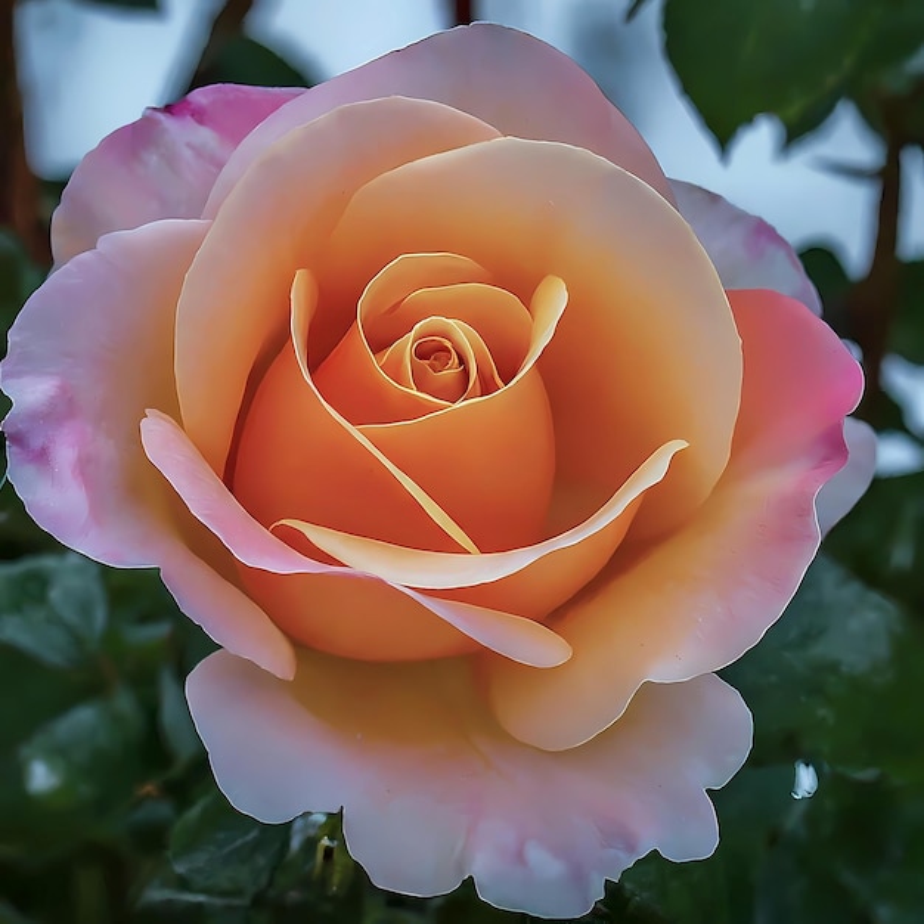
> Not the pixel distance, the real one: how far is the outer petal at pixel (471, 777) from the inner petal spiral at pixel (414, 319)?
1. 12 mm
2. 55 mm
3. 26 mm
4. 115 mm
2
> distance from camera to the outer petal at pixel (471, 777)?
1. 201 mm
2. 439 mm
1
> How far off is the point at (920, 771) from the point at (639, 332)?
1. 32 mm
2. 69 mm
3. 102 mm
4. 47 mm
3
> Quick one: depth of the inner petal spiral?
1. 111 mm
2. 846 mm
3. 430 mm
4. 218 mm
4
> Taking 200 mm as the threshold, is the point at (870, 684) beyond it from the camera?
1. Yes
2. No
1
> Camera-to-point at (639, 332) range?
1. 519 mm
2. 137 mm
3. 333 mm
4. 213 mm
4
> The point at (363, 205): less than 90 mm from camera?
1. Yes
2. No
2
